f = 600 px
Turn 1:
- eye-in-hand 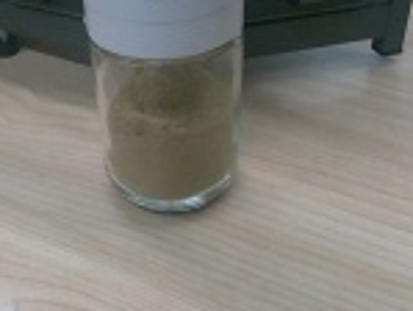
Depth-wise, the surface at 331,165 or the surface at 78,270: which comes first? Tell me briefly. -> The surface at 78,270 is nearer.
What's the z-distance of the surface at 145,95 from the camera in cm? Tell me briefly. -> It's roughly 22.8 cm from the lens.
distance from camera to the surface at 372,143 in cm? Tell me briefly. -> Somewhere near 31.2 cm.
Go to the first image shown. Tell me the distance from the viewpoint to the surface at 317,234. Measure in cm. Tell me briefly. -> 26.3 cm, roughly.
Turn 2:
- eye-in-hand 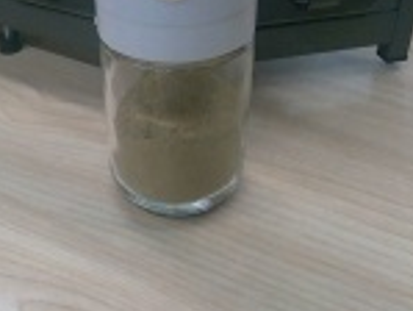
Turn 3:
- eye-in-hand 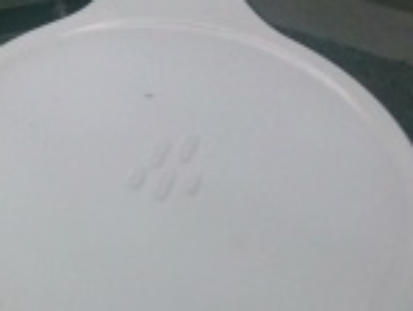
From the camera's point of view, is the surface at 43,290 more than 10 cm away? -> No
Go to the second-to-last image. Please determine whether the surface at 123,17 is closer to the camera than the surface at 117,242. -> Yes
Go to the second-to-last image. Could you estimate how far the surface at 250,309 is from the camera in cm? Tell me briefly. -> Somewhere near 23.3 cm.
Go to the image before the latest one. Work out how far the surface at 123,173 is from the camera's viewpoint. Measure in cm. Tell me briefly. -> Approximately 26.2 cm.
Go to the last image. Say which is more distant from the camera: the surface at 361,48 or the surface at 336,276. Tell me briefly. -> The surface at 361,48 is the farther one.
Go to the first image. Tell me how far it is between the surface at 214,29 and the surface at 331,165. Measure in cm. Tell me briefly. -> Somewhere around 10.9 cm.
